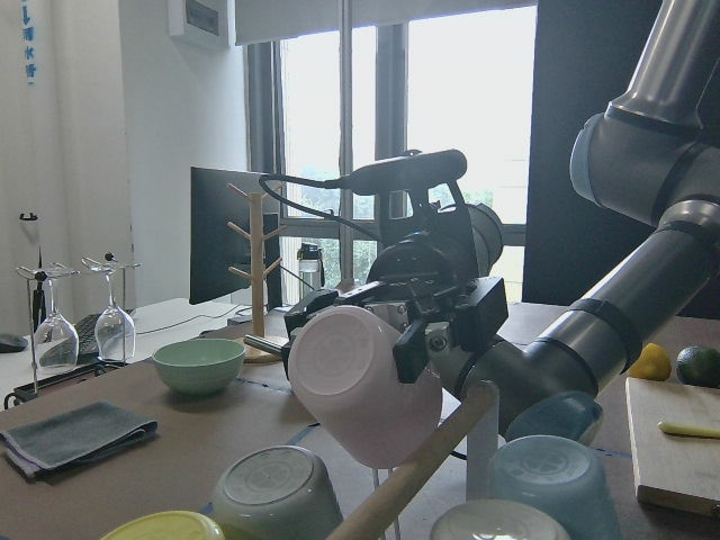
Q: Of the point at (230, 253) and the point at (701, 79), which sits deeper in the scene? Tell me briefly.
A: The point at (230, 253) is the more distant one.
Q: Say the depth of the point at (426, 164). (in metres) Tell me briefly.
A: Maybe 0.40 m.
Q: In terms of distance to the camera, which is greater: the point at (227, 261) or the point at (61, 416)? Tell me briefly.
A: The point at (227, 261), I'd say.
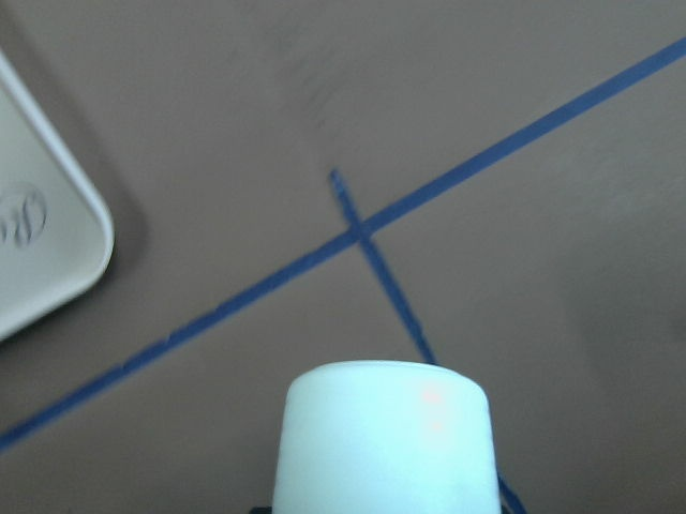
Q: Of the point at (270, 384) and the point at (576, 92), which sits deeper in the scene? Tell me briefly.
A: The point at (270, 384) is the more distant one.
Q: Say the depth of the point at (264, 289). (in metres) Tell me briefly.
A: Maybe 0.30 m.
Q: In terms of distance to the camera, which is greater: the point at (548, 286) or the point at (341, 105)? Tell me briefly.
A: The point at (548, 286), I'd say.
